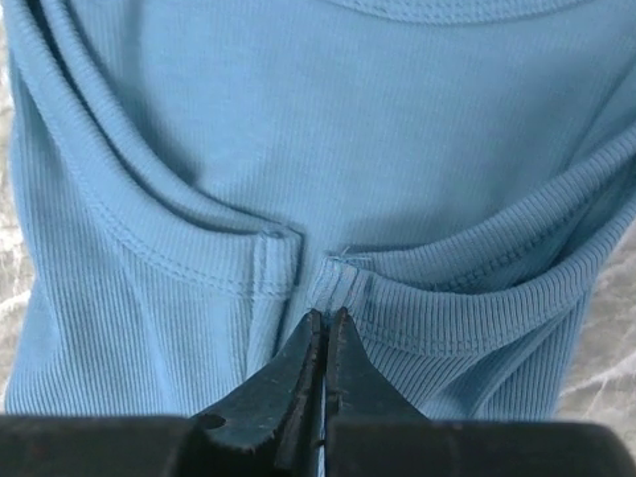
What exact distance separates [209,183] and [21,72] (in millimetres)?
64

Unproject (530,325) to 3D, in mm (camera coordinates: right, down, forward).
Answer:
(63, 26, 149)

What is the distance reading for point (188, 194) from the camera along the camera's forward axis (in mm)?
163

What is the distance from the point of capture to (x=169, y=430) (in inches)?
1.32

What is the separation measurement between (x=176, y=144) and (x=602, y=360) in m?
0.155

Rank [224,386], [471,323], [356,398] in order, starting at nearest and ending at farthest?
[356,398] → [471,323] → [224,386]

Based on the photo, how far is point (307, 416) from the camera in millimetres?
77

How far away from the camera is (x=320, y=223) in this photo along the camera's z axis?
16.3 centimetres

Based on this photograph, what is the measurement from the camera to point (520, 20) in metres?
0.147

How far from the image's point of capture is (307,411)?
0.080 meters

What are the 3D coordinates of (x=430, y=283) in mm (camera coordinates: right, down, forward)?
(34, 14, 156)

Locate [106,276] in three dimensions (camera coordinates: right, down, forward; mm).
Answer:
(-68, 13, 170)

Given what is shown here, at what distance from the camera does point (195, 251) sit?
6.34 inches

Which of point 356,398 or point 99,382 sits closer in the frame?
point 356,398

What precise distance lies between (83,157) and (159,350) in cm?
6.5

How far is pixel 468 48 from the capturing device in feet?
0.493

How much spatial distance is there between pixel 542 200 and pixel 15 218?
0.171 m

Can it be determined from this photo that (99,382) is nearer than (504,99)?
No

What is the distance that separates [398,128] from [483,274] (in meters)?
0.051

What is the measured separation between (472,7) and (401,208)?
0.198 feet

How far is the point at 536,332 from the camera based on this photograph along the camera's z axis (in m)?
0.156

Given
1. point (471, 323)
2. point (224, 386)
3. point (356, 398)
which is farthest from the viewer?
point (224, 386)
